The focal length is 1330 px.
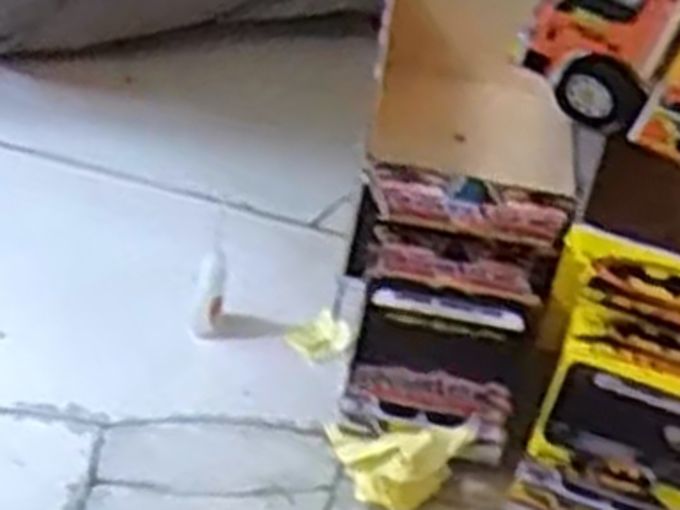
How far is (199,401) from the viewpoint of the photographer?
0.841 metres

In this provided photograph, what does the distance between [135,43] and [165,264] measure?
28.7cm

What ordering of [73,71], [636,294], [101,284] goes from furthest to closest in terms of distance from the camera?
1. [73,71]
2. [101,284]
3. [636,294]

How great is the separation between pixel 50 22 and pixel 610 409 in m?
0.583

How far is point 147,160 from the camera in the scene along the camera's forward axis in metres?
1.031

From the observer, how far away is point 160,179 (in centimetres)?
101.4

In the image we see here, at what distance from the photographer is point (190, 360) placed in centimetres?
86.4

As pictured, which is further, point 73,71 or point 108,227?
point 73,71

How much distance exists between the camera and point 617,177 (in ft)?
2.894

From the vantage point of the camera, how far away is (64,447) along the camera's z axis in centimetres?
78.8

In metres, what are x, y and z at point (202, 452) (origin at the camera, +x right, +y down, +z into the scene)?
(-0.084, 0.121, 0.809)

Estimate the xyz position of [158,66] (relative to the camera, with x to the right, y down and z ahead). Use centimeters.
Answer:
(-15.5, -16.1, 112.7)

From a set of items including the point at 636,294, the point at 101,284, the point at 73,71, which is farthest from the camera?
the point at 73,71

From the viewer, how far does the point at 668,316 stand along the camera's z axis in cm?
74.5

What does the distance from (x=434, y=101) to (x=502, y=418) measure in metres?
0.295

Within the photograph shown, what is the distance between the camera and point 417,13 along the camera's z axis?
97.5cm

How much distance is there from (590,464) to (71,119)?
0.525 meters

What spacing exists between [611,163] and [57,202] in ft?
1.292

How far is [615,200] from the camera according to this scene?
893mm

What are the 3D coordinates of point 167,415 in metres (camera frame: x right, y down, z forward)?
(-0.108, 0.101, 0.826)

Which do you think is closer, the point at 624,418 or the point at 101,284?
the point at 624,418

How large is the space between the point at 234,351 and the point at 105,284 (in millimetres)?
101

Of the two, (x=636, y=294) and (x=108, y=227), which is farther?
(x=108, y=227)
